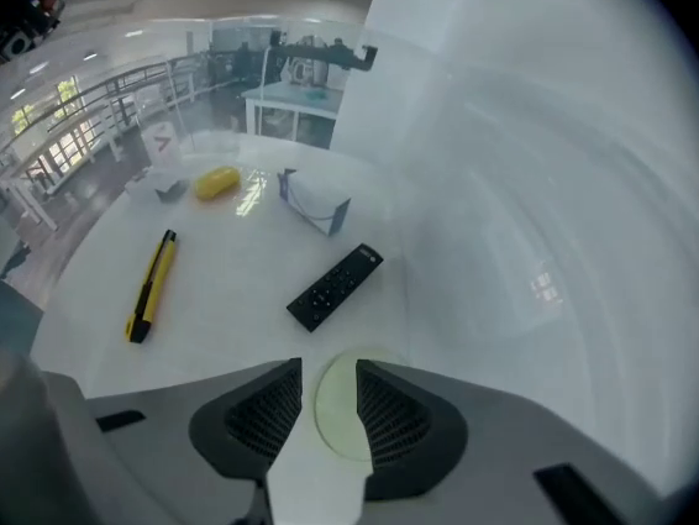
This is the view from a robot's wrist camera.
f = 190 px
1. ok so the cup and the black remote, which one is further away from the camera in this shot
That's the black remote.
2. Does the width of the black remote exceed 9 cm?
Nope
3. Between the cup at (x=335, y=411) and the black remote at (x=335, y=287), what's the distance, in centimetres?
roughly 16.2 cm
